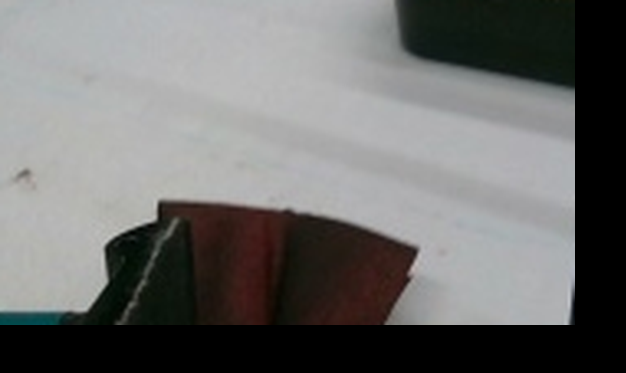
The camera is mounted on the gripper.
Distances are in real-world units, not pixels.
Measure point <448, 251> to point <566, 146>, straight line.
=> approx. 5.2 centimetres
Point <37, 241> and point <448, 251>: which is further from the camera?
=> point <37, 241>
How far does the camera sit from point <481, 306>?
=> approx. 15.9 centimetres
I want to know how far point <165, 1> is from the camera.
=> approx. 32.6 centimetres
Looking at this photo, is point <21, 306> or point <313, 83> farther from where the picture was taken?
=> point <313, 83>
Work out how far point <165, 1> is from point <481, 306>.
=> approx. 21.9 centimetres
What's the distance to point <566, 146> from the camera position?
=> approx. 19.8 centimetres
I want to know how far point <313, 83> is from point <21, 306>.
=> approx. 11.9 centimetres
